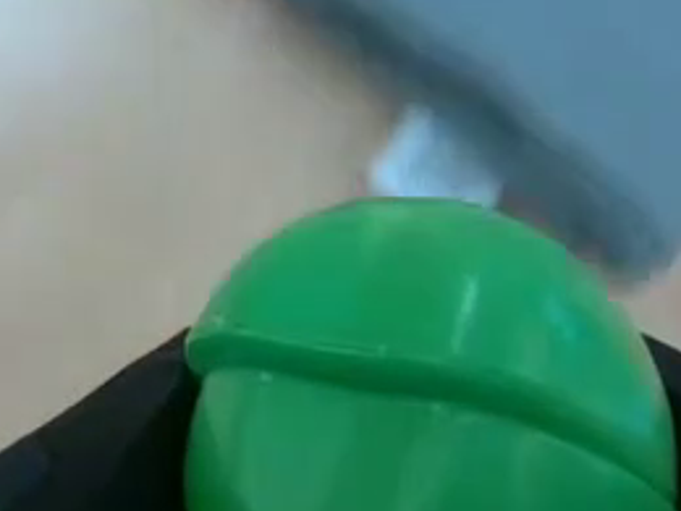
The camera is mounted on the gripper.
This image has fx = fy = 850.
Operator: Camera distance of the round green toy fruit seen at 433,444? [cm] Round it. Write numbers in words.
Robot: Seven centimetres.
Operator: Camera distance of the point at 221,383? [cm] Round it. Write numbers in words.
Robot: Eight centimetres.
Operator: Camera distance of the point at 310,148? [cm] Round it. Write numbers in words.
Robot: Seventeen centimetres.
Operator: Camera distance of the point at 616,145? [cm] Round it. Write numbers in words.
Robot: Sixteen centimetres.
